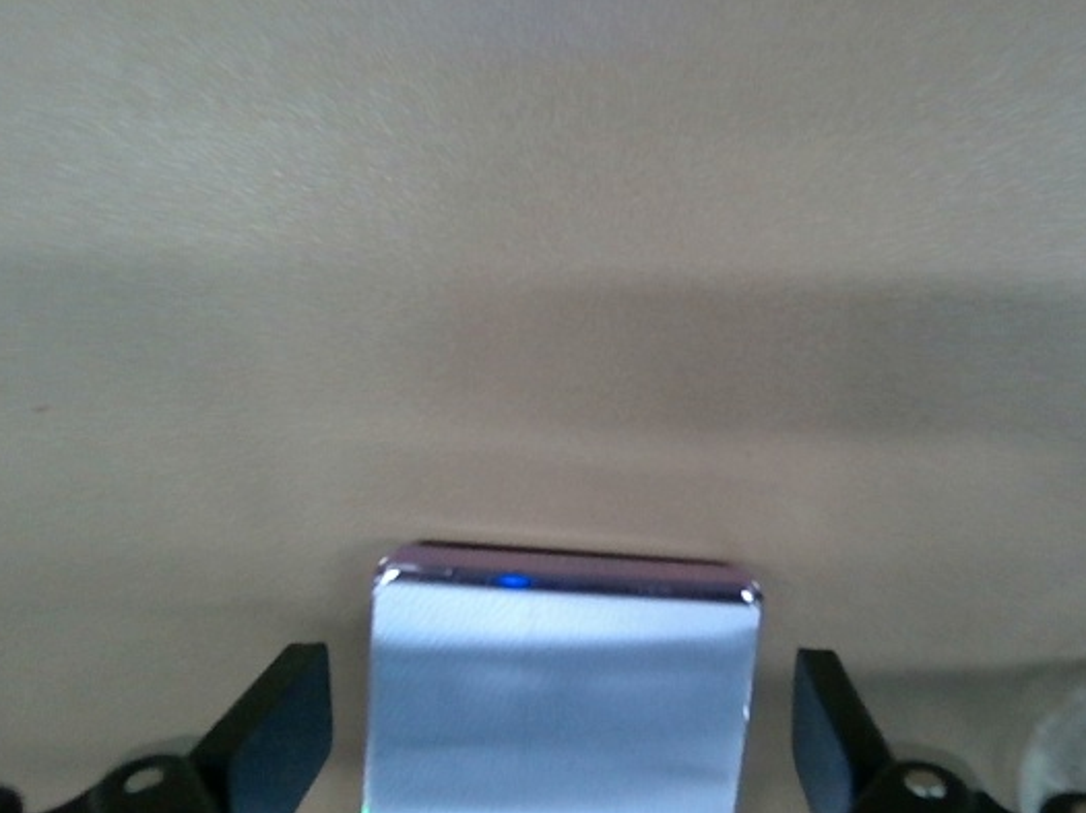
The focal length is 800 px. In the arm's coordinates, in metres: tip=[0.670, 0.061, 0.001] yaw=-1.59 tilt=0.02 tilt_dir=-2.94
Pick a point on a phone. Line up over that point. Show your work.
Phone: pixel (562, 706)
Spot straight below the gripper: (569, 669)
Offset right in the picture: about -0.001 m
Offset up in the picture: about -0.003 m
Picture right, in the arm's axes = (cos(yaw), sin(yaw)) = (cos(-1.59), sin(-1.59)) = (-0.019, -1.000)
Picture up, in the arm's axes = (-sin(yaw), cos(yaw)) = (1.000, -0.019)
Move = offset right * picture right + offset up * picture up = -0.001 * (-0.019, -1.000) + (-0.003) * (1.000, -0.019) = (-0.003, 0.001) m
New position = tip + move = (0.670, 0.061) + (-0.003, 0.001) = (0.667, 0.062) m
Distance to move = sqrt((-0.003)^2 + 0.001^2) = 0.003 m
Lined up already (within 0.02 m)? 0.003 < 0.02, so yes
